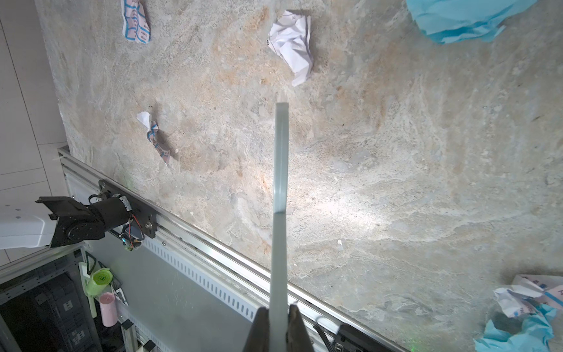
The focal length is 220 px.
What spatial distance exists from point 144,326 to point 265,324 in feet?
2.671

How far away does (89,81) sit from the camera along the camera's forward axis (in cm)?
44.5

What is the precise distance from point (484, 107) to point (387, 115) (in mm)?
72

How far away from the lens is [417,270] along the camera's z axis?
0.809 ft

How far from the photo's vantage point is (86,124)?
494 millimetres

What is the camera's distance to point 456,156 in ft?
0.690

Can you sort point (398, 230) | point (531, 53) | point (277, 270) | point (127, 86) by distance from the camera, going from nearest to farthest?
1. point (277, 270)
2. point (531, 53)
3. point (398, 230)
4. point (127, 86)

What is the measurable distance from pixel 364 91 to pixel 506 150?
0.419 feet

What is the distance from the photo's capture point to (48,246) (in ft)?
1.176

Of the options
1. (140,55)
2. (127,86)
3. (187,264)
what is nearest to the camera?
(140,55)

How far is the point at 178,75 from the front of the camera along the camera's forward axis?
338 mm

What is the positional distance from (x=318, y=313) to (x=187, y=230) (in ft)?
0.930

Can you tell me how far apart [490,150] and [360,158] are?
10.6 cm

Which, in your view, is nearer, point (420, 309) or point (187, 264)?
point (420, 309)

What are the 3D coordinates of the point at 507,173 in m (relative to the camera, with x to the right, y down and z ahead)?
(0.196, -0.001, 0.197)

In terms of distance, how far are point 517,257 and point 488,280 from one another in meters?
0.032

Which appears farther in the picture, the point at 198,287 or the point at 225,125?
the point at 198,287

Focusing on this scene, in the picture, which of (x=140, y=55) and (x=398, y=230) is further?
(x=140, y=55)

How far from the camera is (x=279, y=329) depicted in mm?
76

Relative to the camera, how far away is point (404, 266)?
0.827ft

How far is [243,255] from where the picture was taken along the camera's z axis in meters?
0.368

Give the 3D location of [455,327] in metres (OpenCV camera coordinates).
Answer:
(0.199, 0.161, 0.241)

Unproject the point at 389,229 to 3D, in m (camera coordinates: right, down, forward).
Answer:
(0.124, 0.059, 0.250)
